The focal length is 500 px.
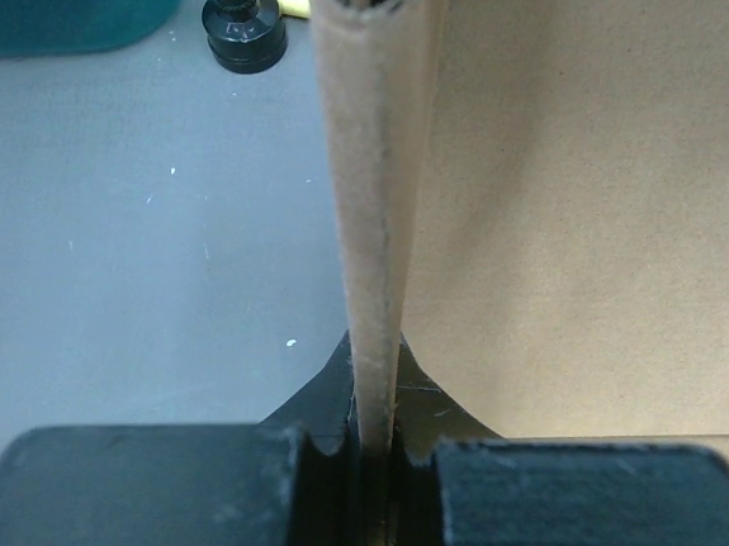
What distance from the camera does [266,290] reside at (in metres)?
0.220

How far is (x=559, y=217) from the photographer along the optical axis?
0.130 m

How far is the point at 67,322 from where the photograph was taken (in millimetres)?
220

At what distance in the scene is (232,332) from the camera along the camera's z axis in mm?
215

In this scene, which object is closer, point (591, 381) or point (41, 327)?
point (591, 381)

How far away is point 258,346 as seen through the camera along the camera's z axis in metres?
0.212

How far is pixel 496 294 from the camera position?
0.146m

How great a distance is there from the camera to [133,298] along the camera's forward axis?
0.729ft

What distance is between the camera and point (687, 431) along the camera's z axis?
0.189m

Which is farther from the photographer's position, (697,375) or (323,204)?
(323,204)

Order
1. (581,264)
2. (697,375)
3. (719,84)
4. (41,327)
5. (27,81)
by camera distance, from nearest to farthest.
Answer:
(719,84) < (581,264) < (697,375) < (41,327) < (27,81)

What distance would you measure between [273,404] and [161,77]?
0.600ft

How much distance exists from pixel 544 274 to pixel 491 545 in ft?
0.400

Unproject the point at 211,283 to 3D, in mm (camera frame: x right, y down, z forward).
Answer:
(-69, 5, 223)

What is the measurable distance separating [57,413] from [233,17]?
0.197 meters

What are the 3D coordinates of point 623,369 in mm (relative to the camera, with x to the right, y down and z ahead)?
(88, 33, 166)

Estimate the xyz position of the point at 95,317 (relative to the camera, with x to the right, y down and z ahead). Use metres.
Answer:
(-0.119, 0.020, 0.220)

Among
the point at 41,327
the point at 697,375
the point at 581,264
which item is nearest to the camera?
the point at 581,264

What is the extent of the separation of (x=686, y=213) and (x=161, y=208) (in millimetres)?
212

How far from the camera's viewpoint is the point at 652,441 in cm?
3.3

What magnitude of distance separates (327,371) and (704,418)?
15.9 centimetres

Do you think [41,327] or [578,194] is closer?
[578,194]

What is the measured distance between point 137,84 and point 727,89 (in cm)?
26.0
